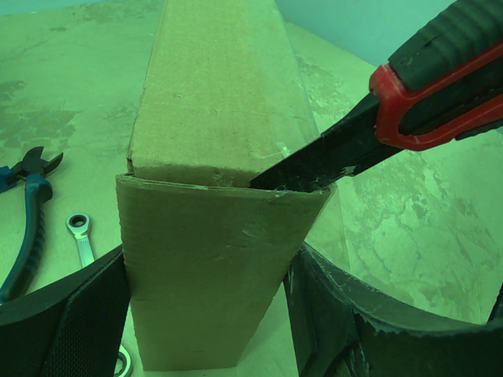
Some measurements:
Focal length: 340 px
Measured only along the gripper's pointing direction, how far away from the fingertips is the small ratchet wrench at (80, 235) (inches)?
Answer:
3.0 in
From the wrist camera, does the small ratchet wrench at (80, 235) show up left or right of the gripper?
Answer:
left
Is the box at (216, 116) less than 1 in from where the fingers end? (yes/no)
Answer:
no
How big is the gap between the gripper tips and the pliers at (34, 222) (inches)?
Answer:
7.1 in
